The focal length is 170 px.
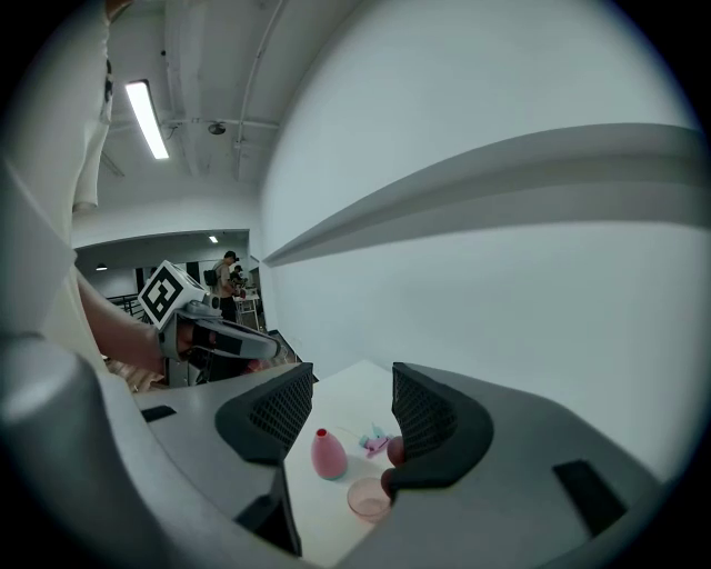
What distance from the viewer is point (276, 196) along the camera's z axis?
1.66 metres

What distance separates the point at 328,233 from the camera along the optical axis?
1.12 m

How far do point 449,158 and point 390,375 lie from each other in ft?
2.58

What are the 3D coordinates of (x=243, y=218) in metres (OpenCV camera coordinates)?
(-2.138, -1.268, 2.863)

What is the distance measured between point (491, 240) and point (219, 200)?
153.81 inches

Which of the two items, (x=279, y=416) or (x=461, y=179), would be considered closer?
(x=279, y=416)

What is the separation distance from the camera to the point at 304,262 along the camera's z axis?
5.011ft

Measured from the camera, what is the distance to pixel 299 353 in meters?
2.05

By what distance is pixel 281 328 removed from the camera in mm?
2827

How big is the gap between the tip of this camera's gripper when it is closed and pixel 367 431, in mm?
489

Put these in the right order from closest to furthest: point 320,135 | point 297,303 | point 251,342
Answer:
point 251,342, point 320,135, point 297,303

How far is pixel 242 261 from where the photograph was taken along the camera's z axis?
504.2 cm

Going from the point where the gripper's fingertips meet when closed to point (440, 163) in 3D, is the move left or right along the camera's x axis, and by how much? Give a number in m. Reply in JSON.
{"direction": "right", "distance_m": 0.221}

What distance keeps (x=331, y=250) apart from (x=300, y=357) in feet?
5.24

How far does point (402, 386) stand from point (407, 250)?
604 mm

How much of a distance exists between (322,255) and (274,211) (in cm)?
102.5

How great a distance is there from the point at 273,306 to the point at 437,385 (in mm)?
3612

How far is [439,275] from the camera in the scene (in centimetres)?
53.1

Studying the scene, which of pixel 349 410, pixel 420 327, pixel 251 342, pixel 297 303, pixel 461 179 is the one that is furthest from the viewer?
pixel 297 303

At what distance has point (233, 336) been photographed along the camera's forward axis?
6.67 inches

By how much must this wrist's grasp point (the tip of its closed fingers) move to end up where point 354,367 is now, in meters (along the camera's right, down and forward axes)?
(0.017, 0.353, 0.655)

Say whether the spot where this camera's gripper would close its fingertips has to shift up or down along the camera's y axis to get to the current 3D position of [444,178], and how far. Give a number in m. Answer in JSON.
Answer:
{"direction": "up", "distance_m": 0.358}

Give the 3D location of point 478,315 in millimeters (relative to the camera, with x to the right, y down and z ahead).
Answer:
(375, 96, 433)

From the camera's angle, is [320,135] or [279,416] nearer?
[279,416]

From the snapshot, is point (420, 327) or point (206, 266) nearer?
point (420, 327)

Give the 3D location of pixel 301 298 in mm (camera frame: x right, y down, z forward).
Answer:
(-532, 161, 1707)

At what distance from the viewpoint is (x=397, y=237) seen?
0.66 metres
